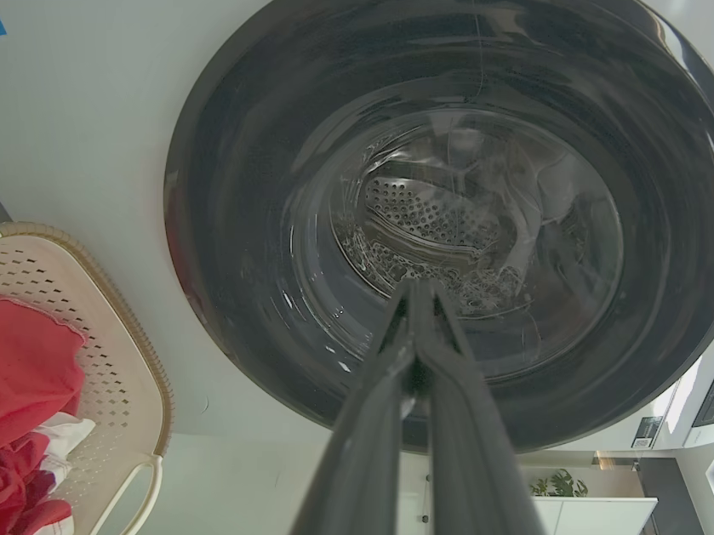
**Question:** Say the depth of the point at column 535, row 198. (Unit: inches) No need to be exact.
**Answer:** The range from the camera to the point at column 535, row 198 is 13 inches.

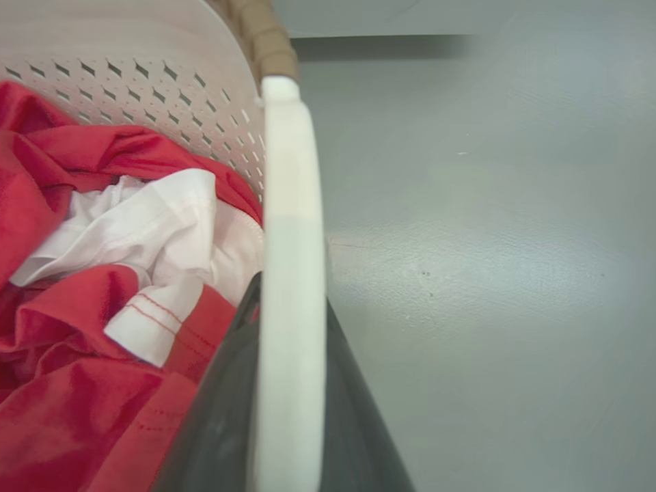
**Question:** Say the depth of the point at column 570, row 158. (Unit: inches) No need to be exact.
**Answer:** The range from the camera to the point at column 570, row 158 is 8 inches.

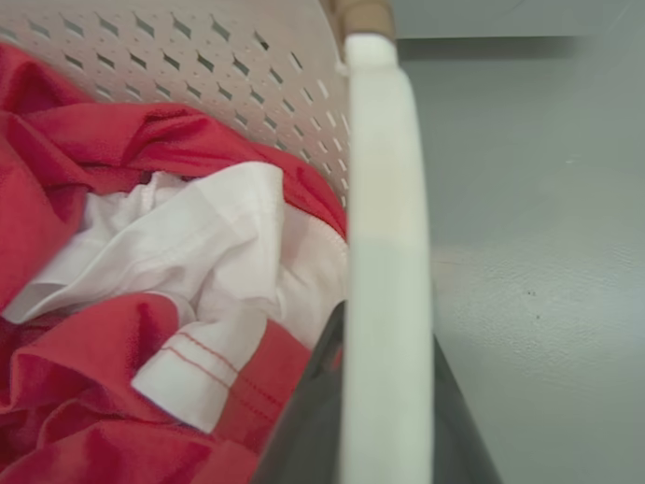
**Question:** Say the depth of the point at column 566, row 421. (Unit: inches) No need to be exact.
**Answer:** The range from the camera to the point at column 566, row 421 is 7 inches.

